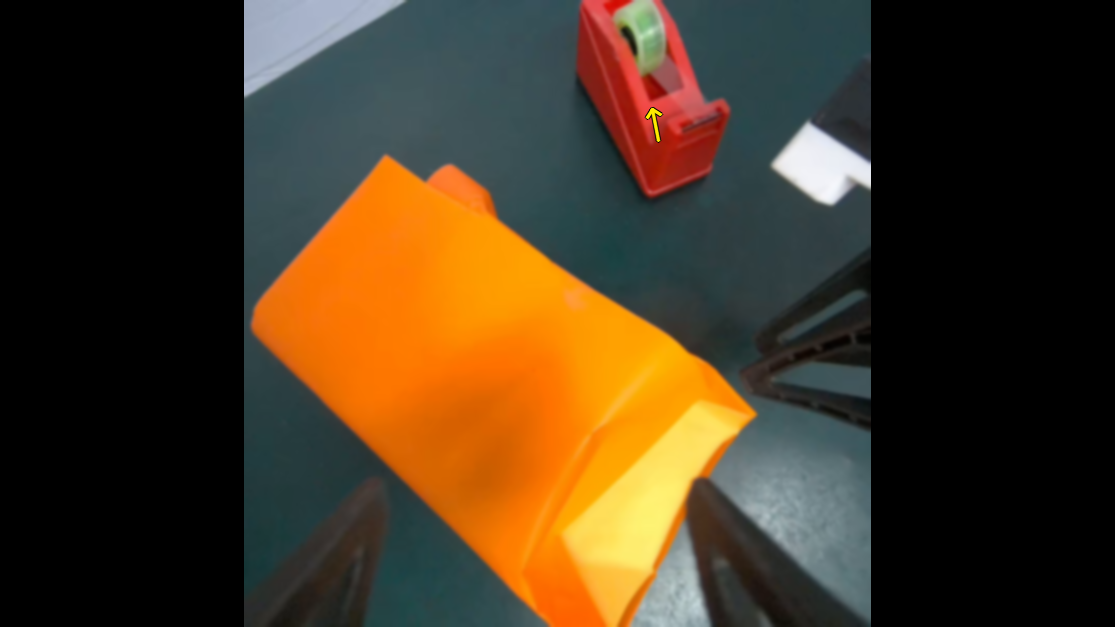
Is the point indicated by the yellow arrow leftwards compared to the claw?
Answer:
nope
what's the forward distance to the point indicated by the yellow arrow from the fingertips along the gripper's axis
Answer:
approx. 0.235 meters
